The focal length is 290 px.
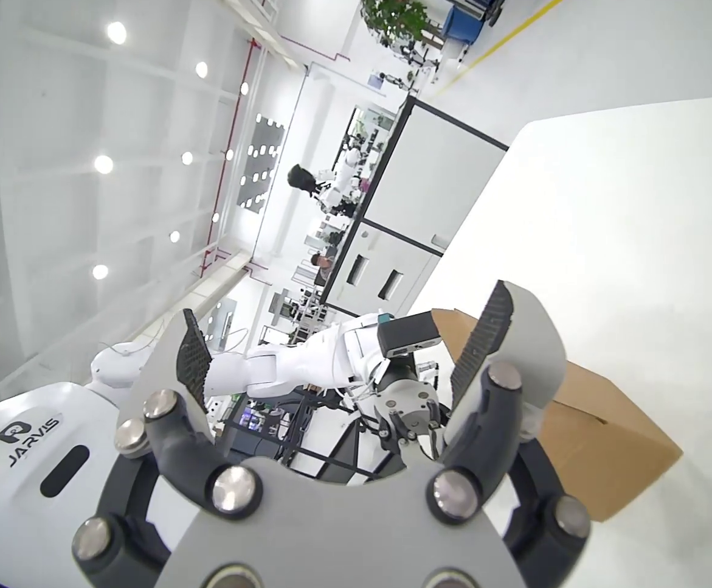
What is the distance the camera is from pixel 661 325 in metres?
0.224

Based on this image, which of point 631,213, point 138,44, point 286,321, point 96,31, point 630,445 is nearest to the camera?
point 630,445

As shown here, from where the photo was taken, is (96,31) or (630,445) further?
(96,31)

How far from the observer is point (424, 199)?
89.2cm

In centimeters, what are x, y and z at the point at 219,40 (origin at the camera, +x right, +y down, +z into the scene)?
(-233.7, -428.9, 464.2)

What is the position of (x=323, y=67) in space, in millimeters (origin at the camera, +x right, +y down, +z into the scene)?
(-690, -4564, 5700)

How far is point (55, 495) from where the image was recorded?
11.80 inches

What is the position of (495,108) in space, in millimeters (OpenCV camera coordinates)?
(1014, -1360, 2092)

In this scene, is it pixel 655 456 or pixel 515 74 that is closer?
pixel 655 456

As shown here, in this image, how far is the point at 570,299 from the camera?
323mm

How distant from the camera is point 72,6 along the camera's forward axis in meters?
2.508

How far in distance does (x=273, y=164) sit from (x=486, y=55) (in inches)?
191.67

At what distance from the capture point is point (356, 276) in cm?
105.2

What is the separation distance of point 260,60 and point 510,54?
5.603 metres

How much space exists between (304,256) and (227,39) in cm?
425.2

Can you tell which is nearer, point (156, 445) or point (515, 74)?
point (156, 445)

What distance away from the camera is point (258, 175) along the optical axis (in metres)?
6.472

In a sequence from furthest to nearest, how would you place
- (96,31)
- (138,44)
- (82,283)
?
(82,283) > (138,44) > (96,31)

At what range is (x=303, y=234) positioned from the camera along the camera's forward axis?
676.5cm

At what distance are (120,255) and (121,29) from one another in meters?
3.251

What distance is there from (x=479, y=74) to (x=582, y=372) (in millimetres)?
3610

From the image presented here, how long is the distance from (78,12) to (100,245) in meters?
2.992

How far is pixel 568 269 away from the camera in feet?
1.119
